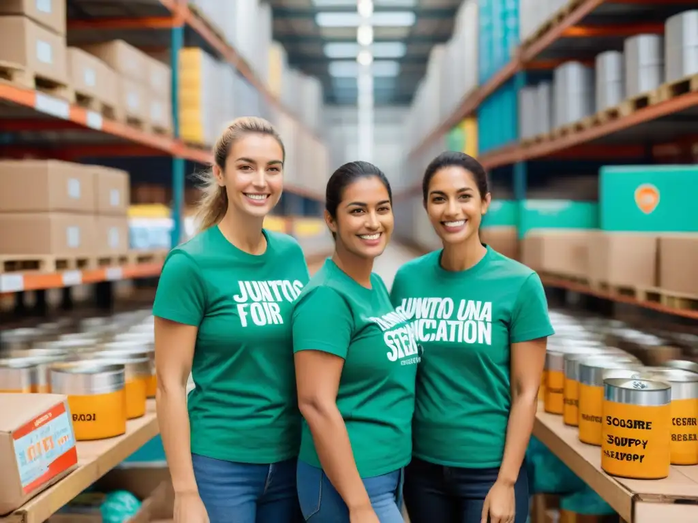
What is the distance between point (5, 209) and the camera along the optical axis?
3180mm

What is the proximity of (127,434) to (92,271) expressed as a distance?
143 centimetres

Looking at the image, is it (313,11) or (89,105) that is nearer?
(89,105)

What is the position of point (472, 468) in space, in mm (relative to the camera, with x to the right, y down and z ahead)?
(356, 596, 1935)

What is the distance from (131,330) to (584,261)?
2.62 metres

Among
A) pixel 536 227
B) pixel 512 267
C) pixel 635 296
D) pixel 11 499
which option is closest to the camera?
pixel 11 499

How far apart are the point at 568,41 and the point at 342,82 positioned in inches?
399

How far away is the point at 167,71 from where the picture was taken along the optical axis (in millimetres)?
4574

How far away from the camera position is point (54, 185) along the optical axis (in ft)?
10.6

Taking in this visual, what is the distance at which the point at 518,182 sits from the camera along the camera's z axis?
5.27 meters

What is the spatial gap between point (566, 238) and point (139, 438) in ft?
9.55

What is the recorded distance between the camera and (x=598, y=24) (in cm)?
442

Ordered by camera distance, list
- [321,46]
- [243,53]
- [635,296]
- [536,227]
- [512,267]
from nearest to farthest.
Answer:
[512,267] < [635,296] < [536,227] < [243,53] < [321,46]

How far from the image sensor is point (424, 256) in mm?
2254

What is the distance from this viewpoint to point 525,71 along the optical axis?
548 cm

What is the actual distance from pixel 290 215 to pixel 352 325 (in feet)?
24.8

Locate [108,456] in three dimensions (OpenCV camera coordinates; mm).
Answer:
(-770, 626, 2158)

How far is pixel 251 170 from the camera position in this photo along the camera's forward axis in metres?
1.96

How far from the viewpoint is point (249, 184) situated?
1.94 m

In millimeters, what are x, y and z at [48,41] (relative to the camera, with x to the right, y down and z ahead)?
(-1375, -1007, 3084)

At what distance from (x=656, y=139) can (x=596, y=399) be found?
10.9 feet

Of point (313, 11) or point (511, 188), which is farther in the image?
point (313, 11)

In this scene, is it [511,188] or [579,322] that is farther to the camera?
[511,188]
